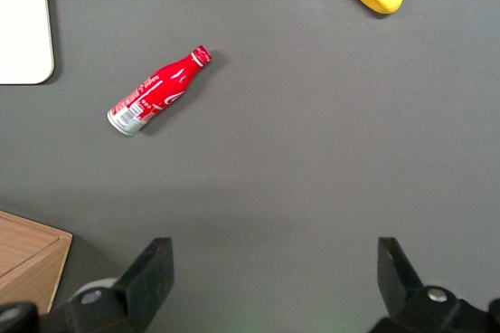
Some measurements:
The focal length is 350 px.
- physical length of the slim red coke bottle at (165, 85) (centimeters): 18.8
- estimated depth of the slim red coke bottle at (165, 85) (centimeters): 53.1
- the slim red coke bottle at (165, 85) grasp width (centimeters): 5.1
